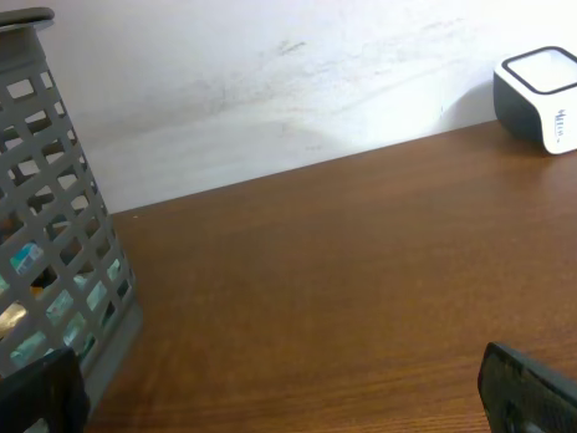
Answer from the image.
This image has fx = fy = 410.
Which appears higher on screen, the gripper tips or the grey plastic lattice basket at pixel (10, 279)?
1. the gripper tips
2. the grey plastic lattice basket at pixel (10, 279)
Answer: 2. the grey plastic lattice basket at pixel (10, 279)
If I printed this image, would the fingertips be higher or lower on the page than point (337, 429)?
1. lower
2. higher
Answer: 2. higher
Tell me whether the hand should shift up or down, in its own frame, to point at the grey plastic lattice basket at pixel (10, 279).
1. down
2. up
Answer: 1. down
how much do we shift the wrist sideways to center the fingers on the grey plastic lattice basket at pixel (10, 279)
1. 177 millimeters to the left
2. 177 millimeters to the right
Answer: 1. 177 millimeters to the left
